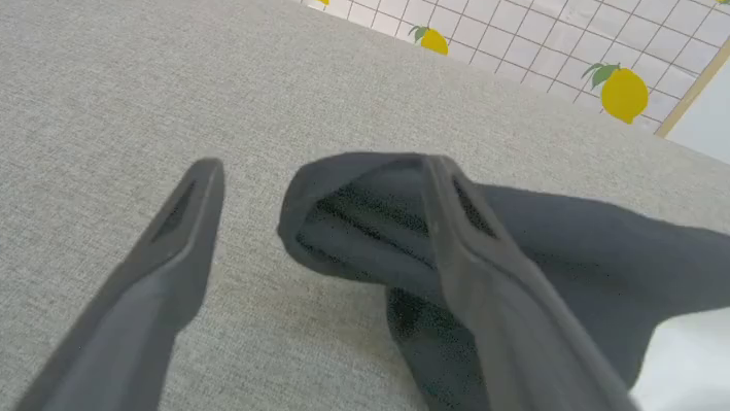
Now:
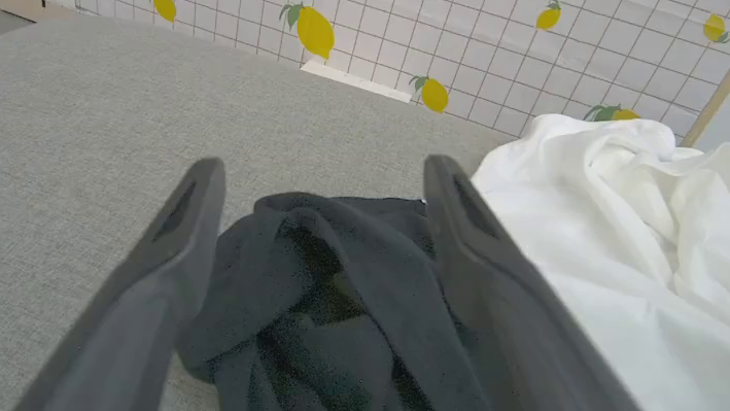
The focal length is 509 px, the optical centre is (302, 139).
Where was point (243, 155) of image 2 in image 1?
[241, 76]
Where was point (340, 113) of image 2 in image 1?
[341, 45]
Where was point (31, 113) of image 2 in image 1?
[23, 25]
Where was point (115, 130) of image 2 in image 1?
[110, 46]
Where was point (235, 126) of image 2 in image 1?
[233, 49]
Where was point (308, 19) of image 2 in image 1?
out of view
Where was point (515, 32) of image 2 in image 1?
out of view
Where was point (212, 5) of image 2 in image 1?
out of view
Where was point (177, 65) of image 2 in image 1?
out of view
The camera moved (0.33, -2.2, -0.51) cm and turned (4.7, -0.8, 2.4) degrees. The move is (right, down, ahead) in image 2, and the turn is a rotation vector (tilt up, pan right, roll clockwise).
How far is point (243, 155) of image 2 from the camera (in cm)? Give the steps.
Same point in image 1: (241, 76)
Lens distortion: small
Corrected for the turn = (241, 76) rotated by (-4.7, 0.8, -2.4) degrees = (247, 121)
Shift in y = 121 − 155 = -34 px
Pixels from centre = 121 − 139 = -18 px
Depth = (focal length × move down − pixels from centre × move ahead) ÷ shift = (509 × (-2.2) − (-18) × (-0.51)) ÷ (-34) = (-1119.8 − 9.18) ÷ (-34) = -1128.98 ÷ (-34) = 33.2 cm
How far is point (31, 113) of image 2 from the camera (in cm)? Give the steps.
Same point in image 1: (23, 25)
Lens distortion: small
Corrected for the turn = (23, 25) rotated by (-4.7, 0.8, -2.4) degrees = (32, 80)
Shift in y = 80 − 113 = -33 px
Pixels from centre = 80 − 139 = -59 px
Depth = (focal length × move down − pixels from centre × move ahead) ÷ shift = (509 × (-2.2) − (-59) × (-0.51)) ÷ (-33) = (-1119.8 − 30.09) ÷ (-33) = -1149.89 ÷ (-33) = 34.8 cm
